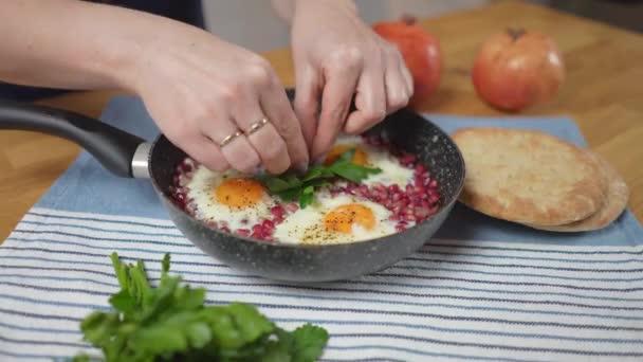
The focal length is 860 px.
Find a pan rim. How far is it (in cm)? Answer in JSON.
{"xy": [304, 246], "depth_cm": 58.7}
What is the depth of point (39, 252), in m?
0.674
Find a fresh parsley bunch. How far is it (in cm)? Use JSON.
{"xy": [316, 179], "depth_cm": 72.1}
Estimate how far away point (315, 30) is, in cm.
71.8
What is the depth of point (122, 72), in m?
0.638
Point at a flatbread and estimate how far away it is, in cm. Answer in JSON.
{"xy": [529, 177], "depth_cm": 76.2}
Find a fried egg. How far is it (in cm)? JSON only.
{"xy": [335, 221], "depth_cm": 66.9}
